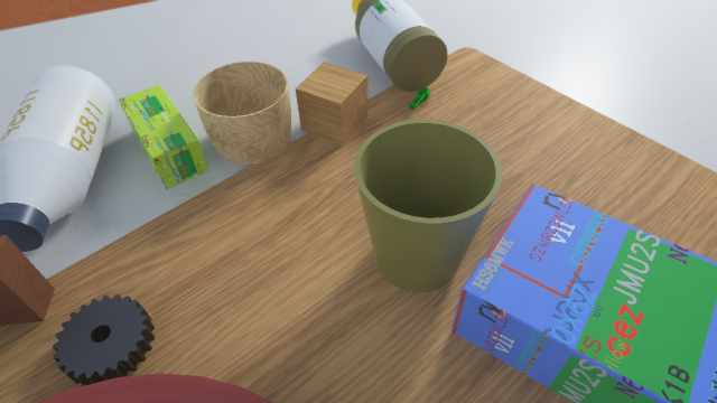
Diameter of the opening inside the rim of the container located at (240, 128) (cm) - 6.3 cm
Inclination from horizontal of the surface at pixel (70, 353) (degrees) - 0 degrees
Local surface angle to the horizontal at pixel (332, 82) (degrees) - 0 degrees
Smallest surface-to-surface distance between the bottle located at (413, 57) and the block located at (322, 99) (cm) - 2.9 cm
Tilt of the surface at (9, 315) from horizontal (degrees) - 90 degrees
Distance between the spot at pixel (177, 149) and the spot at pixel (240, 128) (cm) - 4.5 cm
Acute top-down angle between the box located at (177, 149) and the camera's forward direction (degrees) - 32 degrees
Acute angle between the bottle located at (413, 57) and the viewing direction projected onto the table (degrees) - 20 degrees
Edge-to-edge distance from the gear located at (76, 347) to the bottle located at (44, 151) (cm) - 5.2 cm
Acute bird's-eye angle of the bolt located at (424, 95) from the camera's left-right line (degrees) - 57 degrees
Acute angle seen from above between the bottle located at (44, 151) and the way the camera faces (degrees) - 5 degrees
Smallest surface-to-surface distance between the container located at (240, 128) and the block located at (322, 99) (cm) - 0.5 cm
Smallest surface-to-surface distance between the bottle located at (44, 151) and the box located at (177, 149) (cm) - 0.7 cm
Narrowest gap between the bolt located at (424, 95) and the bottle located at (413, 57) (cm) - 0.5 cm
